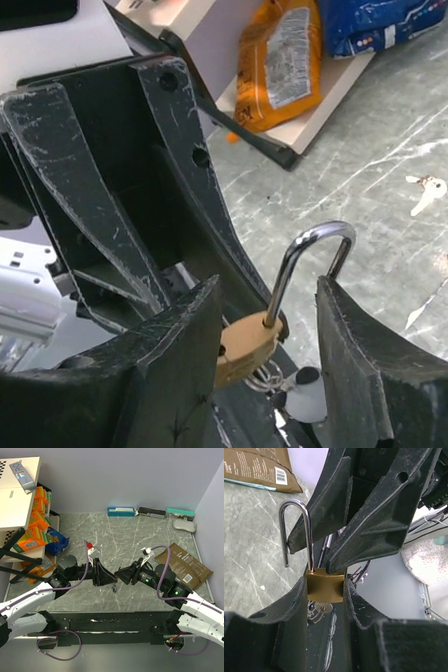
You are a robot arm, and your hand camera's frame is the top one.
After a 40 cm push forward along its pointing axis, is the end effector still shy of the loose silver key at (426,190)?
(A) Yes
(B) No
B
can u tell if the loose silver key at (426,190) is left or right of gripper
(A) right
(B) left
A
